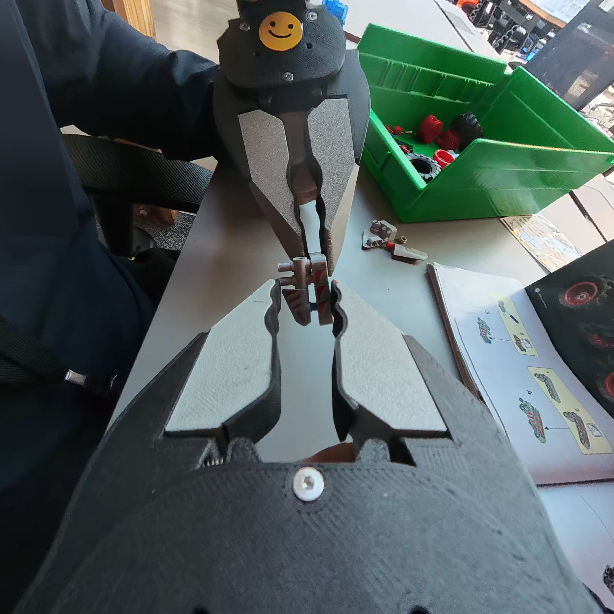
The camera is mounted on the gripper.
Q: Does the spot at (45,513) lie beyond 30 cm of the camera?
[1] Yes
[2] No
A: [2]
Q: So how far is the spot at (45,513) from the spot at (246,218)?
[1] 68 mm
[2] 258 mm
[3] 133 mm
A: [2]
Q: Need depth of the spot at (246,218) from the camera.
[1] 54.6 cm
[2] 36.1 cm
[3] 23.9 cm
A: [3]
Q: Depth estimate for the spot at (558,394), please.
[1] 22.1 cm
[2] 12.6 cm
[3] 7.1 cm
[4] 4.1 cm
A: [1]
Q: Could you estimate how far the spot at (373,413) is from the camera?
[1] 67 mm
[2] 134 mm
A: [1]
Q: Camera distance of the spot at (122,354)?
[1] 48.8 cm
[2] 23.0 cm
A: [2]
